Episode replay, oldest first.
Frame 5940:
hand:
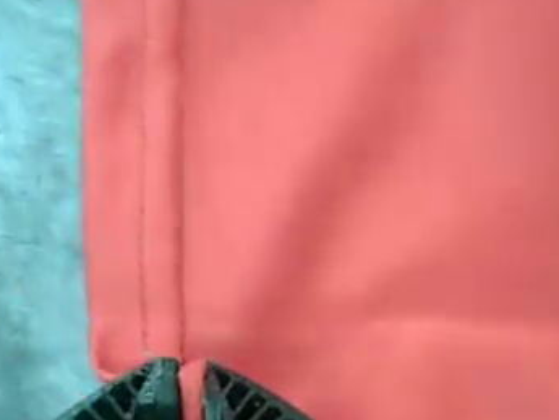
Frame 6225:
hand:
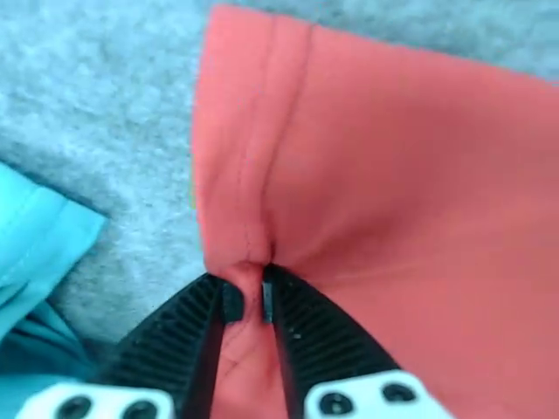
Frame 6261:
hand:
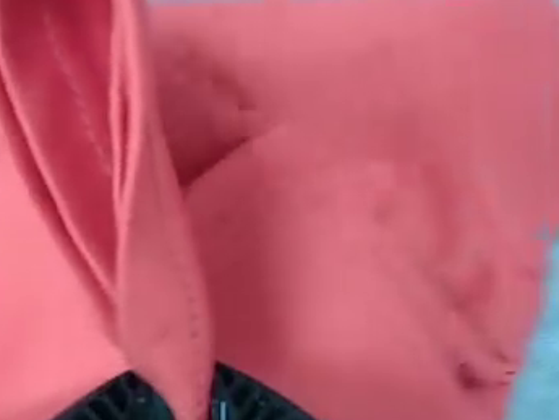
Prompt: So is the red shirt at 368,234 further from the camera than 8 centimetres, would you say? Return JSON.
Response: {"result": true}

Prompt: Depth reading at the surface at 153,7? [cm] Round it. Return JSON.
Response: {"result_cm": 18}

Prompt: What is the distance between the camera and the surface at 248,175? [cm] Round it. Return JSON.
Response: {"result_cm": 17}

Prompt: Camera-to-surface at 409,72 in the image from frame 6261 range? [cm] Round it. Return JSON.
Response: {"result_cm": 18}

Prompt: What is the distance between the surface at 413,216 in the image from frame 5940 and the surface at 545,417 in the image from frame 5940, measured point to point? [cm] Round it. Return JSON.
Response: {"result_cm": 4}

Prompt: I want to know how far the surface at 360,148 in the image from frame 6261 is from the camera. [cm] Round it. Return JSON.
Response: {"result_cm": 18}

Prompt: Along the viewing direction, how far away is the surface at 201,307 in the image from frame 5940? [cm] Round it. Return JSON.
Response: {"result_cm": 13}

